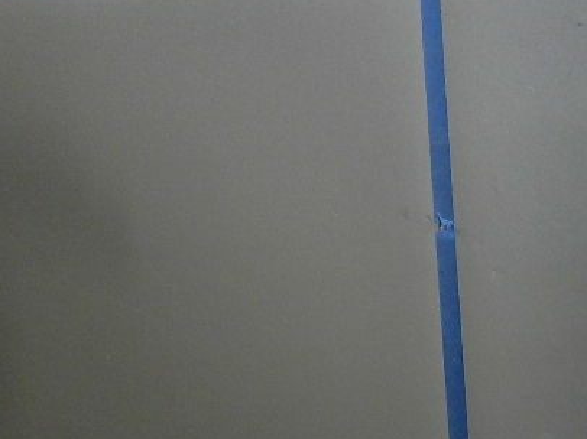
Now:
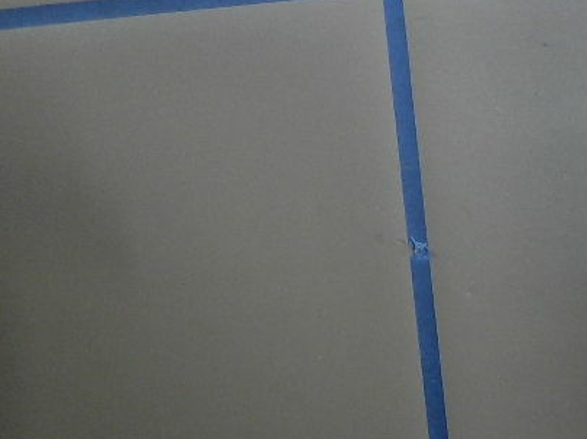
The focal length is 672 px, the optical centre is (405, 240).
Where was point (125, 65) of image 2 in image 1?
[153, 27]
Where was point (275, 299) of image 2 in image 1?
[297, 271]
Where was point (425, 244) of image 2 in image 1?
[452, 221]
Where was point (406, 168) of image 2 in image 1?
[436, 143]
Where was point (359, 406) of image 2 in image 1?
[378, 383]
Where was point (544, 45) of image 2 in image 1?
[579, 25]
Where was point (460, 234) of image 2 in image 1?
[487, 212]
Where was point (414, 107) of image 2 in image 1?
[445, 82]
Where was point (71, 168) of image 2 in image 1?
[94, 130]
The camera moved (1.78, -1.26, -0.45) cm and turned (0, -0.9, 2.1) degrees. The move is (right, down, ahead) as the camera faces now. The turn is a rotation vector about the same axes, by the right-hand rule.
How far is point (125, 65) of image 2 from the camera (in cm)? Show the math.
Same point in image 1: (153, 27)
Lens distortion: small
Without the rotation = (153, 27) rotated by (0, 0.9, -2.1) degrees = (157, 37)
Disparity in x = 157 − 125 = 32 px
Pixels from centre = 157 − 405 = -248 px
Depth = (focal length × move right − pixels from centre × move ahead) / disparity = (672 × 1.78 − (-248) × (-0.45)) / 32 = (1196.16 − 111.6) / 32 = 1084.56 / 32 = 33.9 cm
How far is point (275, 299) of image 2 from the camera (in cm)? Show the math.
Same point in image 1: (297, 271)
Lens distortion: small
Without the rotation = (297, 271) rotated by (0, 0.9, -2.1) degrees = (309, 275)
Disparity in x = 309 − 275 = 34 px
Pixels from centre = 309 − 405 = -96 px
Depth = (focal length × move right − pixels from centre × move ahead) / disparity = (672 × 1.78 − (-96) × (-0.45)) / 34 = (1196.16 − 43.2) / 34 = 1152.96 / 34 = 33.9 cm
